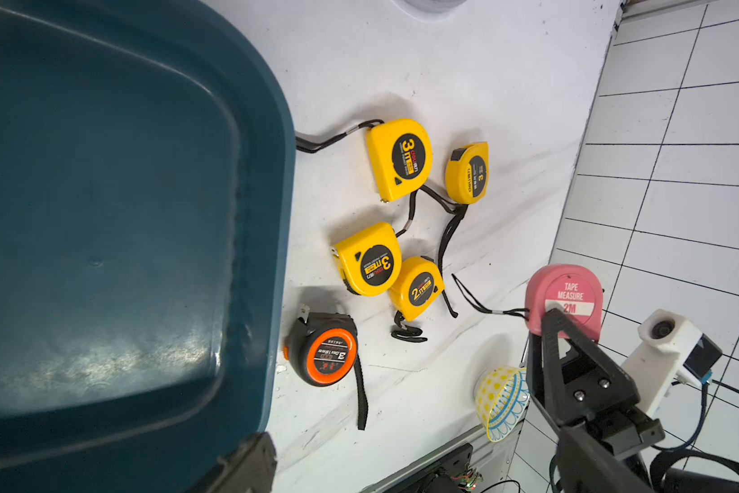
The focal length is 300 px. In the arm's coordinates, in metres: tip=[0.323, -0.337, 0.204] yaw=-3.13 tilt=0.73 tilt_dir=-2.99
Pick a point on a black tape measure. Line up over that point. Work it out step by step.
Black tape measure: at (321, 346)
Where the gripper would land: (266, 300)
Gap right in the image ≈ 0.041 m
Gap up in the image ≈ -0.060 m
Image right, in the arm's axes = (cos(yaw), sin(yaw)) = (cos(-3.13), sin(-3.13)) = (-1.000, -0.012)
Image up, in the arm's axes = (-sin(yaw), cos(yaw)) = (0.012, -1.000)
Move = gap right × image right + gap up × image up = 0.041 × (-1.000, -0.012) + (-0.060) × (0.012, -1.000) = (-0.042, 0.060) m
New position = tip + move = (0.323, -0.337) + (-0.042, 0.060) = (0.281, -0.277) m
Length of the move = √((-0.042)² + 0.060²) = 0.073 m
Lined up before the move (within 0.02 m)? 0.073 ≥ 0.02, so no
